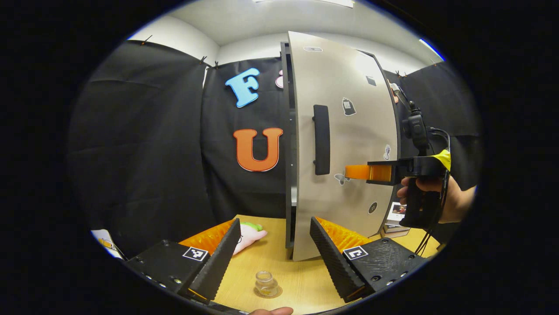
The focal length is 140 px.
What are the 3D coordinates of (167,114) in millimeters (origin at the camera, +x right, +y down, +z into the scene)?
(-648, -297, 588)

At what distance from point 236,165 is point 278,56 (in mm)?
1028

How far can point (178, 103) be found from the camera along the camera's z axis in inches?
25.49

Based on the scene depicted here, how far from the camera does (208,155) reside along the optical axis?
879 mm

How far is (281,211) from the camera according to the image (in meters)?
0.87

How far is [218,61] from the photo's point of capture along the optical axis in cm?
86.9

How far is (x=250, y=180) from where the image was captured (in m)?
0.88

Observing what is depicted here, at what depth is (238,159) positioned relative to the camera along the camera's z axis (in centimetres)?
87.8

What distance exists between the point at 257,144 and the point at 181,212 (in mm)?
701

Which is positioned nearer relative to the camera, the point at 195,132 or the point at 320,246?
the point at 320,246

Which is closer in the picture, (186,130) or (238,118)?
(186,130)

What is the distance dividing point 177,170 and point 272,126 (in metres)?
0.67

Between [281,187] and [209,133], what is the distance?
0.64 m

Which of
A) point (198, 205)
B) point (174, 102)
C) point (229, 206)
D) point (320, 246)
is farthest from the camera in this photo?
point (229, 206)

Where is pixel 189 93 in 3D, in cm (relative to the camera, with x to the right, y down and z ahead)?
(-60.3, -50.9, 70.7)

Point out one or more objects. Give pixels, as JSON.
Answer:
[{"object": "door", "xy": [345, 145]}, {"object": "tabletop", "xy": [301, 280]}]

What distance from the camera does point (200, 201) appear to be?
0.80 metres

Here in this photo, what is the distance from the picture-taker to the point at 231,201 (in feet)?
2.97
